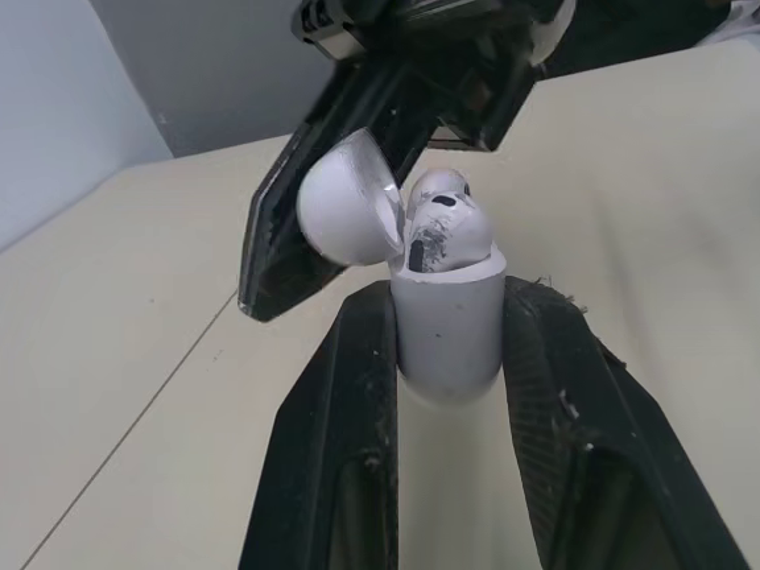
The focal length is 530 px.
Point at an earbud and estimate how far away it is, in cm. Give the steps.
Location: (451, 236)
Edges: (411, 232), (491, 232)
Size in pixels = 491 − 411 = 80 px
Real size ≈ 1.3 cm
Depth = focal length × real size ÷ size in pixels = 530 × 1.3 ÷ 80 = 8.6 cm
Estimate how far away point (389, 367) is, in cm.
7.0
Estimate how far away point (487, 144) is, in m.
0.138
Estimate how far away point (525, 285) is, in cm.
8.6
